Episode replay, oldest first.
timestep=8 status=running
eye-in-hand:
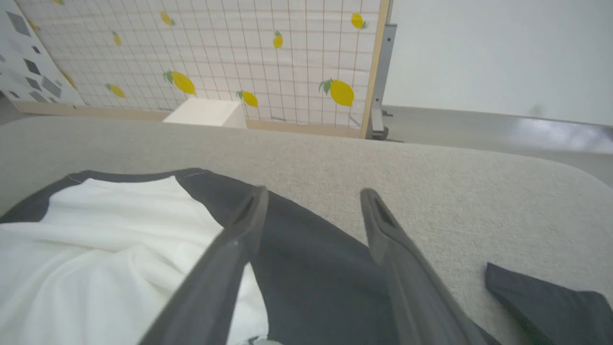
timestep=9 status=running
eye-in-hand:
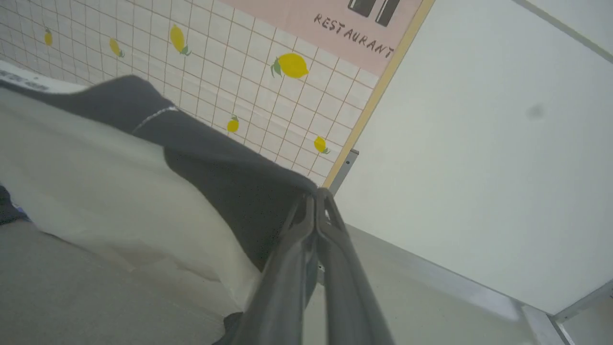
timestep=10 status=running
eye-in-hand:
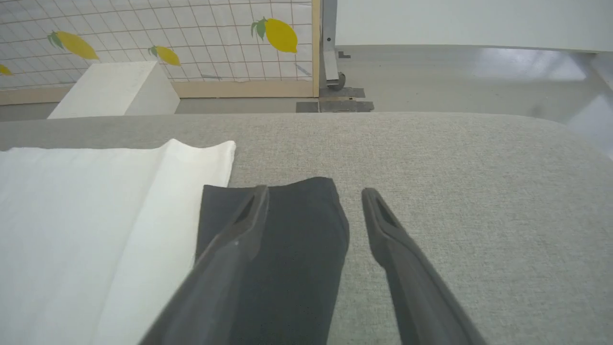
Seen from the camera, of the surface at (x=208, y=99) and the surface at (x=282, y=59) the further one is the surface at (x=208, y=99).
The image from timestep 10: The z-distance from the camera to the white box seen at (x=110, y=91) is 0.593m.
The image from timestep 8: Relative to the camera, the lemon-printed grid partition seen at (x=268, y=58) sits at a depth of 0.723m.
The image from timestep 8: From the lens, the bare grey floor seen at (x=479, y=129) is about 0.920m away.
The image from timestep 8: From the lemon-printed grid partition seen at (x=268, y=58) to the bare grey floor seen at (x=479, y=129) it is 0.844m.
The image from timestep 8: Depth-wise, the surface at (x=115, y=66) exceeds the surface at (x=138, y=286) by 0.684m.
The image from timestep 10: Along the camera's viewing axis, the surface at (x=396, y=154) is 0.203m out.
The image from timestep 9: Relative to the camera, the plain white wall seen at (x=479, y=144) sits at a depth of 0.668m.
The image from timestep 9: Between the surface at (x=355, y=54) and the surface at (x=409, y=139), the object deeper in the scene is the surface at (x=409, y=139).
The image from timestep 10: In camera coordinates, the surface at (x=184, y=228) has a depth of 0.160m.
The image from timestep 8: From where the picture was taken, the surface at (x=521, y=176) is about 0.285m away.
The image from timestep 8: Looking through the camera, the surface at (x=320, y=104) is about 0.795m away.
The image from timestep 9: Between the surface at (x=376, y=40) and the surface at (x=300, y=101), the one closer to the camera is the surface at (x=376, y=40).
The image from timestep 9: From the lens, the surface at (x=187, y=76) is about 0.572m away.
